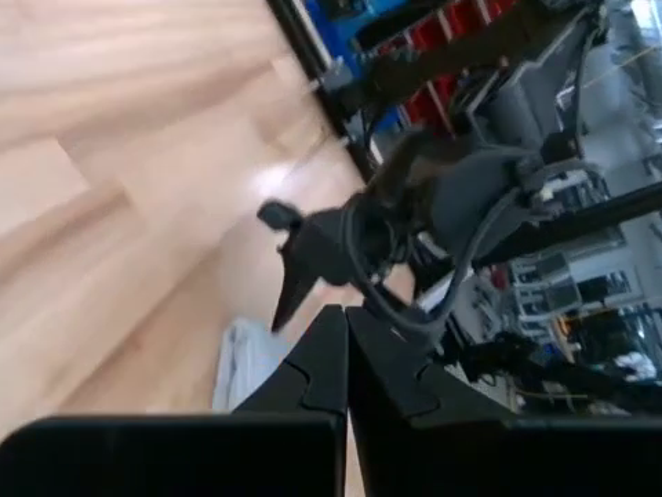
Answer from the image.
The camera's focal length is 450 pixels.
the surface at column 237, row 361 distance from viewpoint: 37cm
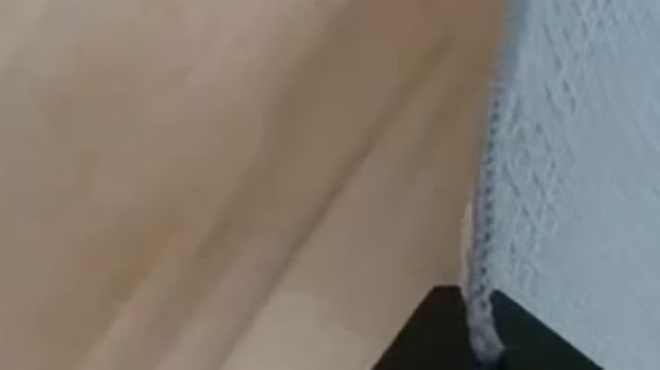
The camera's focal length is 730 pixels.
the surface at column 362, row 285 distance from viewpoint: 17cm
